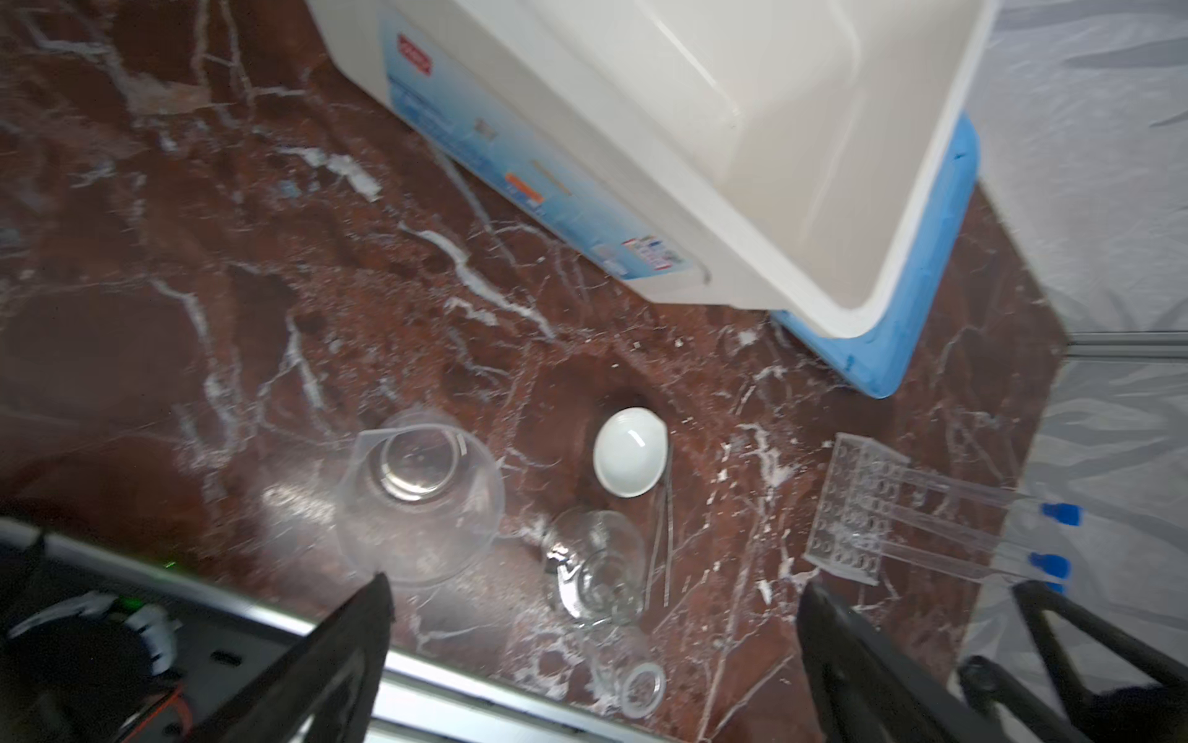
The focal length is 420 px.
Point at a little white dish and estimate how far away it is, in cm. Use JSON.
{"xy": [633, 437], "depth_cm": 33.6}
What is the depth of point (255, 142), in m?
0.241
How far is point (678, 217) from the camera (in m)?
0.183
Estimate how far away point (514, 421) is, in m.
0.312
